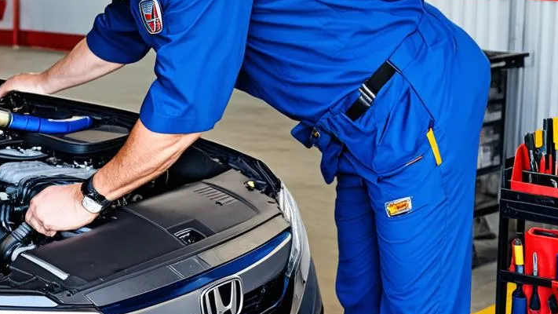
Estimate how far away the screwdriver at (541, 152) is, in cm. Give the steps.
Edge pixels: (538, 128), (542, 171)
Real size across the line of sight ~ 13.4 cm
Size in pixels = sqrt((542 - 538)**2 + (171 - 128)**2) = 43 px
Focal length ~ 920 px
Distance from the camera = focal length * real size / size in pixels = 920 * 13.4 / 43 = 286.7 cm
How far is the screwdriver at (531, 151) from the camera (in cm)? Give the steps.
Edge pixels: (529, 132), (535, 171)
Real size across the line of sight ~ 12.0 cm
Size in pixels = sqrt((535 - 529)**2 + (171 - 132)**2) = 39 px
Distance from the camera = focal length * real size / size in pixels = 920 * 12.0 / 39 = 283.1 cm
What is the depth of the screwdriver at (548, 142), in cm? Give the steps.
Edge pixels: (547, 119), (550, 173)
Real size across the line of sight ~ 16.8 cm
Size in pixels = sqrt((550 - 547)**2 + (173 - 119)**2) = 54 px
Distance from the camera = focal length * real size / size in pixels = 920 * 16.8 / 54 = 286.2 cm
